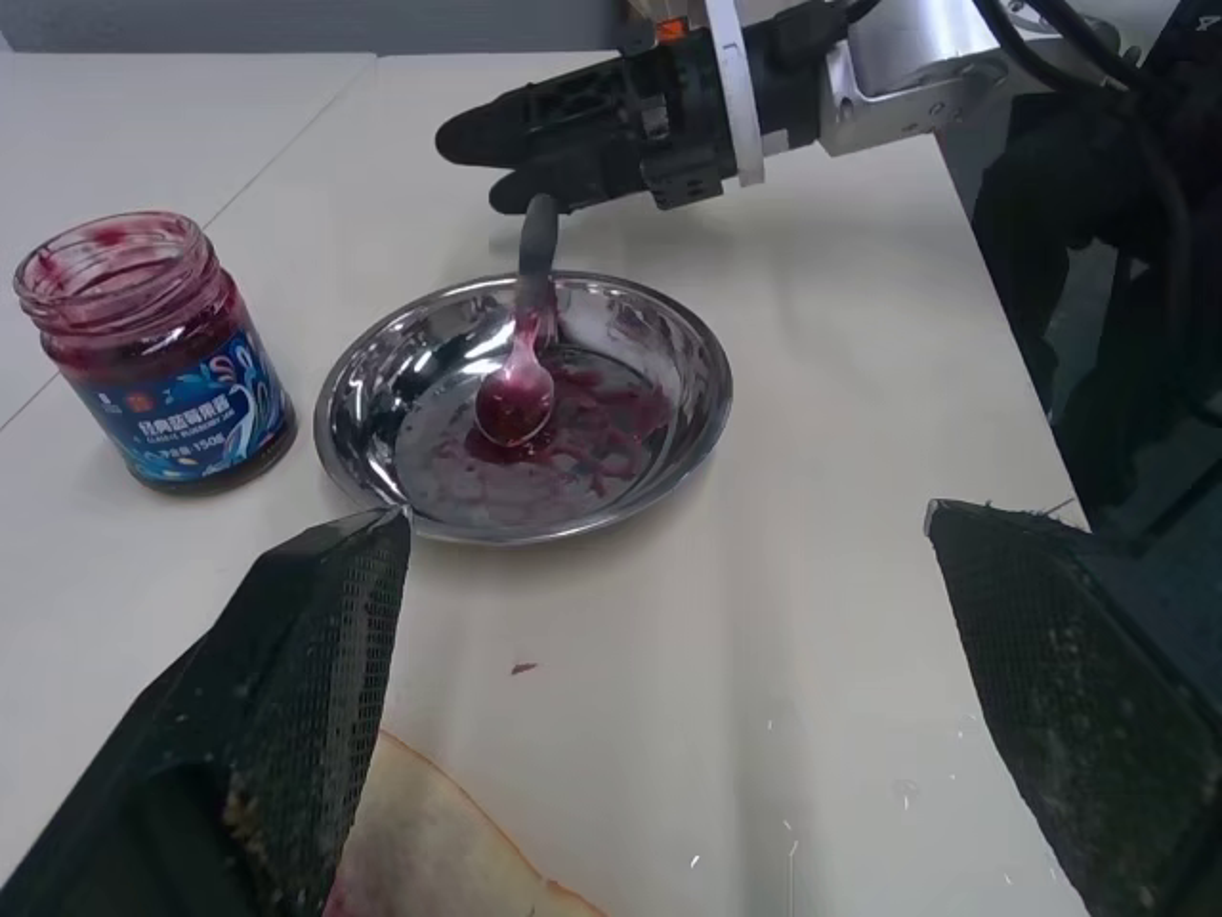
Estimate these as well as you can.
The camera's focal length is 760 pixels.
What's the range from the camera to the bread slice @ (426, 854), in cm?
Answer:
I'd say 16.1 centimeters.
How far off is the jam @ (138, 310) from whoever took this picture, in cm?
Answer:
Its depth is about 22.0 centimeters.
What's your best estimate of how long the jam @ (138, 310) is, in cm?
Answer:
Somewhere around 9.2 centimeters.
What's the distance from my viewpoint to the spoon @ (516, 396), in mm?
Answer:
The depth is 264 millimeters.
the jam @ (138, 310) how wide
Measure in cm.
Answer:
About 5.5 centimeters, judging by the image.
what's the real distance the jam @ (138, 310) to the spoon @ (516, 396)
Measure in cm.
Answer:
Close to 11.7 centimeters.
